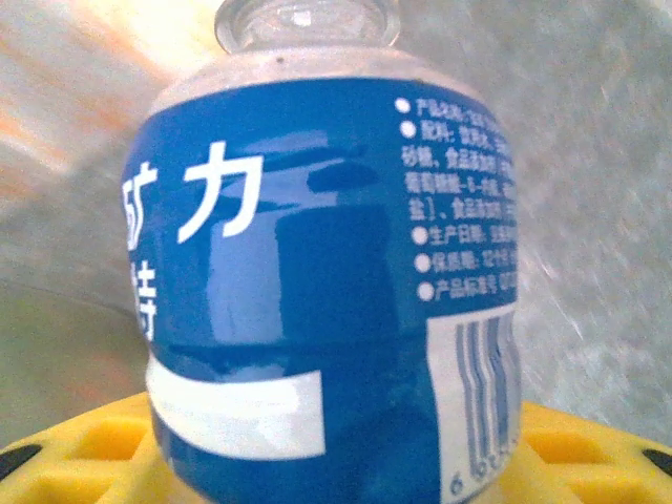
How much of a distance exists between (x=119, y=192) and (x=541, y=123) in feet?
1.318

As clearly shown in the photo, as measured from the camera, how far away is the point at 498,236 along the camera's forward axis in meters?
0.070

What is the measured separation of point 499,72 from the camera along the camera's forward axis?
1.093ft

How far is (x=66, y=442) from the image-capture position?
0.064 metres

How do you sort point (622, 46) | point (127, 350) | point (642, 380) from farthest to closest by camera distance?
1. point (127, 350)
2. point (622, 46)
3. point (642, 380)

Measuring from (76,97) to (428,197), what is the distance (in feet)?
1.467

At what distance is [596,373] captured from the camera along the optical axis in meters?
0.258

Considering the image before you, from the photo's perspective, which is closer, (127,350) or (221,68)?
(221,68)

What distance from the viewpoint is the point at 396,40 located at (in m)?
0.373

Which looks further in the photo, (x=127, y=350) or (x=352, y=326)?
(x=127, y=350)

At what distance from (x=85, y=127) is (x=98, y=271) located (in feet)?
0.497

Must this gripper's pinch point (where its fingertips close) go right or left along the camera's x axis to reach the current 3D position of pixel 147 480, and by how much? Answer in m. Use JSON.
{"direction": "left", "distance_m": 0.027}

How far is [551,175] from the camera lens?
0.299 m

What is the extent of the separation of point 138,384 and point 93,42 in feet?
0.985

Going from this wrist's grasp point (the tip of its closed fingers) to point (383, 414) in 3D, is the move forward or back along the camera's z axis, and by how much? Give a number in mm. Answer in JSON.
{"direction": "back", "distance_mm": 38}

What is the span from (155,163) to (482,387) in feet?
0.200

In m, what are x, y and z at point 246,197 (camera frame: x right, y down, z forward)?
(-0.013, -0.007, 0.056)

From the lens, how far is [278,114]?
5.7 cm

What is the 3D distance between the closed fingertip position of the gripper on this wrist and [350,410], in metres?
0.041

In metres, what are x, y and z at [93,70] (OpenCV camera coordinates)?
(-0.228, -0.165, 0.377)

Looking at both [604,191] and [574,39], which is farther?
[574,39]

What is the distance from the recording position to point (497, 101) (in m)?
0.327

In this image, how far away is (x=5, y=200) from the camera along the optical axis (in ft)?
1.498

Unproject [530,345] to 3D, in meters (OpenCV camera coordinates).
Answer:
(0.128, 0.065, 0.274)

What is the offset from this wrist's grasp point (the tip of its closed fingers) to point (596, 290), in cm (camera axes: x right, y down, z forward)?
(17.0, -0.7, 17.7)

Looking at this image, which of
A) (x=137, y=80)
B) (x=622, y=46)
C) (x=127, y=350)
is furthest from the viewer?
(x=137, y=80)

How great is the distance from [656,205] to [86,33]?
1.518ft
